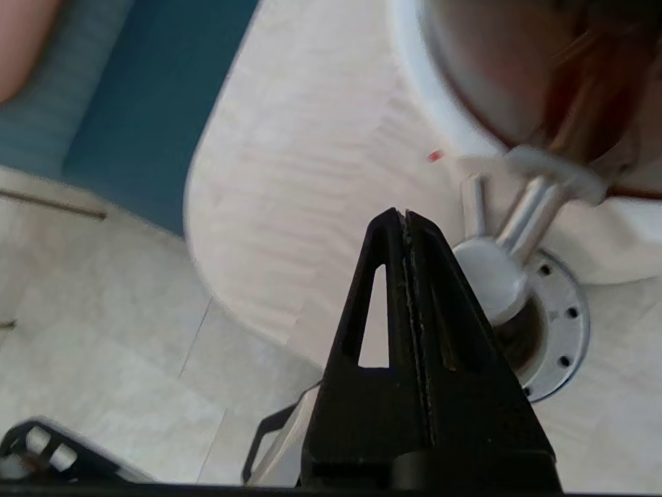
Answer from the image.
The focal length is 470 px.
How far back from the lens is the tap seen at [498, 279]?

Approx. 5.6 in.

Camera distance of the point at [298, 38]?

Approx. 19.9 in.

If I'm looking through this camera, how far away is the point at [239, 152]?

Approx. 20.4 in.

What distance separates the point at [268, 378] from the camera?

Approx. 53.0 in.

